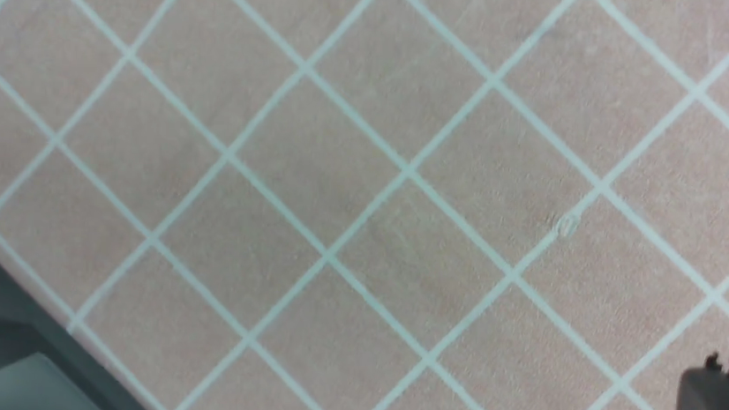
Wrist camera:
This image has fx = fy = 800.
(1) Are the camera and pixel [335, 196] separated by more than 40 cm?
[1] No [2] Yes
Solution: [1]
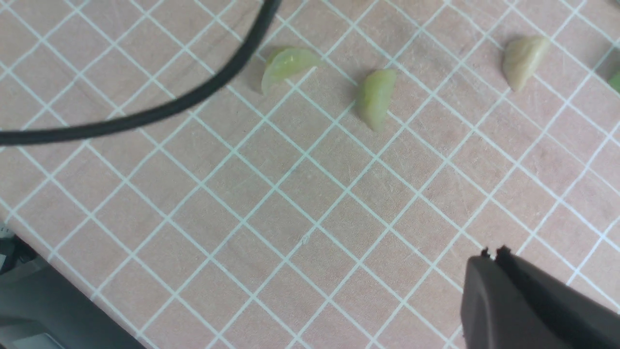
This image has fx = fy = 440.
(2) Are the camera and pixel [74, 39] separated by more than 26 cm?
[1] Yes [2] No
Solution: [1]
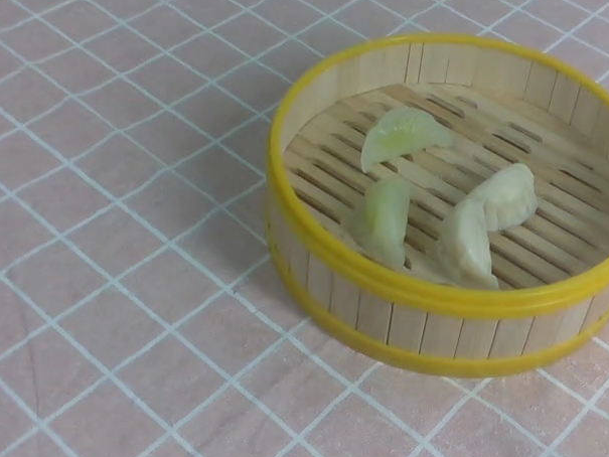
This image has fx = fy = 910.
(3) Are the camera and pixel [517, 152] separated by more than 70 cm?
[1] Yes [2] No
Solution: [2]
